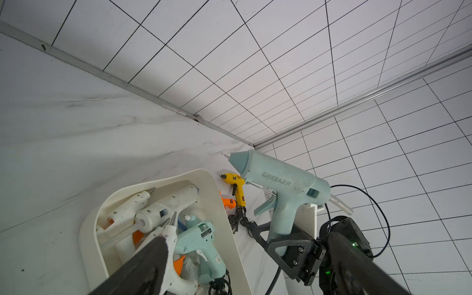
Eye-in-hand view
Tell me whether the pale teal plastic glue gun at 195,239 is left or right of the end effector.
left

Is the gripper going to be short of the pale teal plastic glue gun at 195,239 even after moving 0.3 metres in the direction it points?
Nope

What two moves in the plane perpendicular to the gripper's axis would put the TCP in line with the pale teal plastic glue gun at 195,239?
Left 0.094 metres; down 0.216 metres

